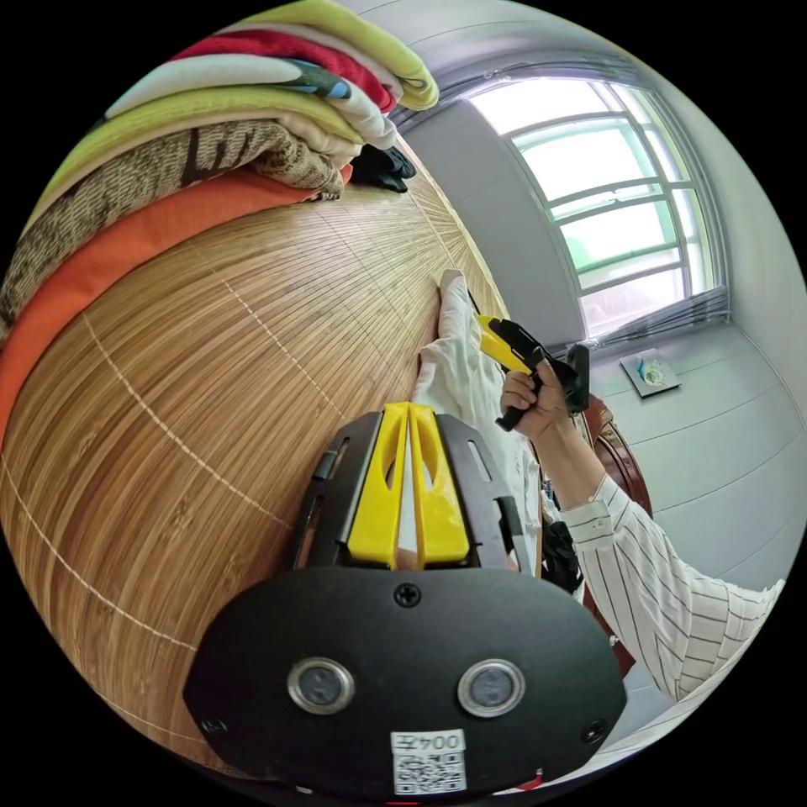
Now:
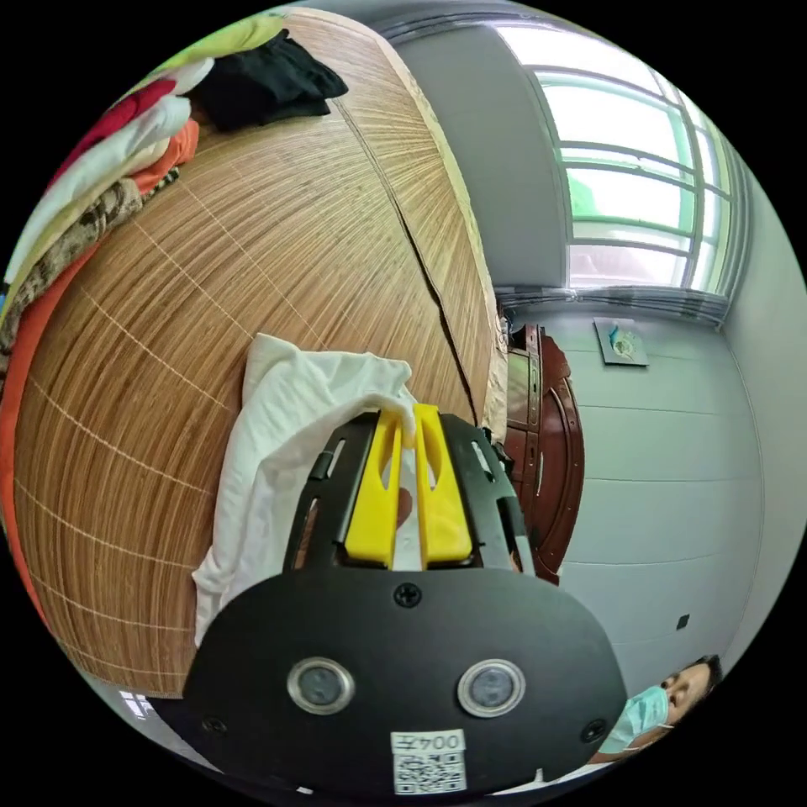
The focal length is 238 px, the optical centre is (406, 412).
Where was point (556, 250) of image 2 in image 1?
[570, 305]
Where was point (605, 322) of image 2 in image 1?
[630, 359]
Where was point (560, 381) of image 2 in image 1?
[606, 428]
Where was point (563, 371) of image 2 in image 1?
[606, 417]
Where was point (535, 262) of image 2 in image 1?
[554, 323]
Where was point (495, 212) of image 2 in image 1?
[509, 284]
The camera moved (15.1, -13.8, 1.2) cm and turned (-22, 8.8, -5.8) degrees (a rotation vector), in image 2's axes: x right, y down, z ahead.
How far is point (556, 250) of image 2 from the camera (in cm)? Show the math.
Match in image 1: (570, 305)
Lens distortion: too large to triangulate
Estimated depth ≈ 218.6 cm
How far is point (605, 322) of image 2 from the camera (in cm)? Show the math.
Match in image 1: (630, 359)
Lens distortion: too large to triangulate
Estimated depth ≈ 252.8 cm
